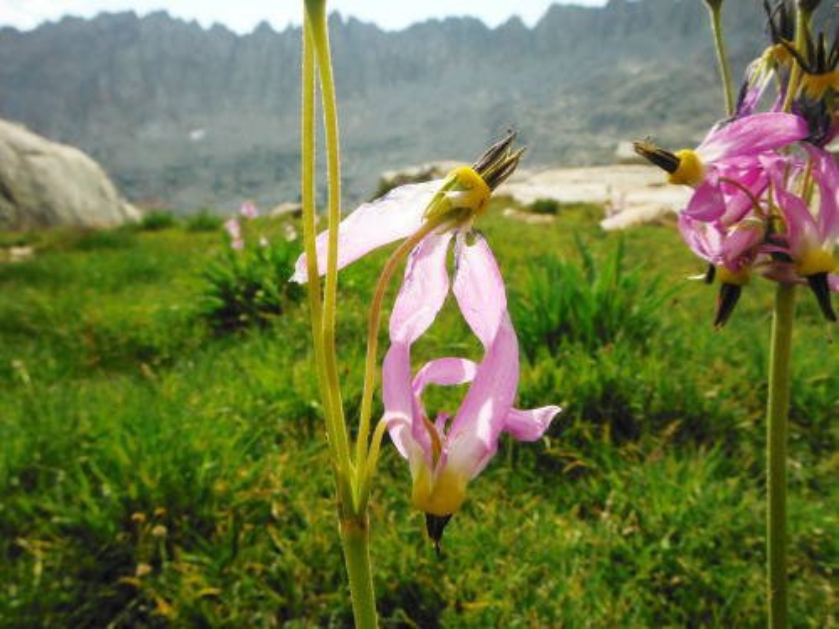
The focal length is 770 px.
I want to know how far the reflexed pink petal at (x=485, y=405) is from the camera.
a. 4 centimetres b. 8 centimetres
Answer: b
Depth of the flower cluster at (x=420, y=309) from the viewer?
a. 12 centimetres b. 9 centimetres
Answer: b
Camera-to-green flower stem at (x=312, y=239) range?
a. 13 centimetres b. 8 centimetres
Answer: b
